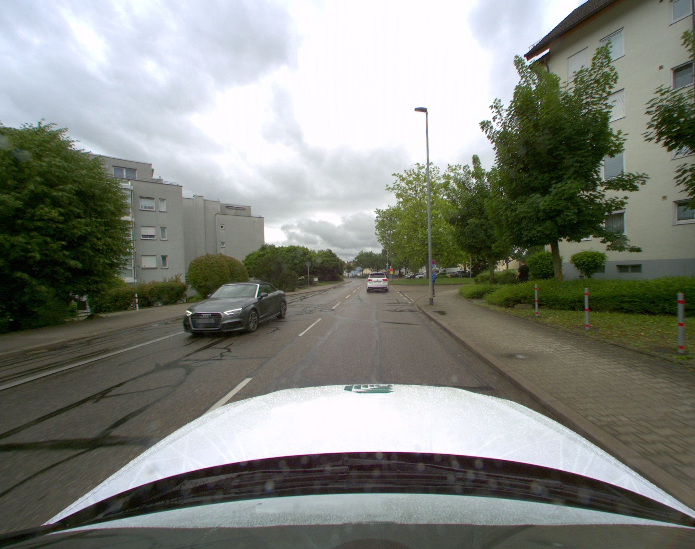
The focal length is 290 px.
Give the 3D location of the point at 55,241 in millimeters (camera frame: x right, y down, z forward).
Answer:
(-9923, -1115, 10648)

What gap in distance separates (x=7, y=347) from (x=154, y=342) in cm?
384

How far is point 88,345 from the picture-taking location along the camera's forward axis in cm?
806

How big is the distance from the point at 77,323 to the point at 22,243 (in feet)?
10.9

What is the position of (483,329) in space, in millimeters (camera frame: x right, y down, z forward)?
(3340, 1322, 7055)

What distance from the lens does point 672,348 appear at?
4.46m

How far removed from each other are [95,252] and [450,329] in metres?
13.3

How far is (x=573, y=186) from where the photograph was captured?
8.42 m

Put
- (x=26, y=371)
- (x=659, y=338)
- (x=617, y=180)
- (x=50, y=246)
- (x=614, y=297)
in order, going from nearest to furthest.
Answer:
(x=659, y=338), (x=26, y=371), (x=614, y=297), (x=617, y=180), (x=50, y=246)

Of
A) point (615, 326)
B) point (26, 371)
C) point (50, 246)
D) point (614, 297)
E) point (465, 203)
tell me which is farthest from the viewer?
point (465, 203)

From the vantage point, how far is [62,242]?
37.5ft

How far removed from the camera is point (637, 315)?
284 inches

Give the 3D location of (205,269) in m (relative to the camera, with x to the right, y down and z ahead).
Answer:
(-10.05, -0.32, 21.67)

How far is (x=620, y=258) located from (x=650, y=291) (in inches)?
323

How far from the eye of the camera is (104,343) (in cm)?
799

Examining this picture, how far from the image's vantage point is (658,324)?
240 inches

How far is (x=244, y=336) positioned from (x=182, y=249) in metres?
26.9

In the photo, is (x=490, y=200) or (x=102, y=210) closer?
(x=490, y=200)

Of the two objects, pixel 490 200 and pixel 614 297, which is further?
pixel 490 200

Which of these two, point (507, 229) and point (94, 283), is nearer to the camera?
point (507, 229)

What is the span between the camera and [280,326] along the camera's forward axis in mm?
9011

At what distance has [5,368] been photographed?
20.1 feet

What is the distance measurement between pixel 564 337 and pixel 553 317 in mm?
2255
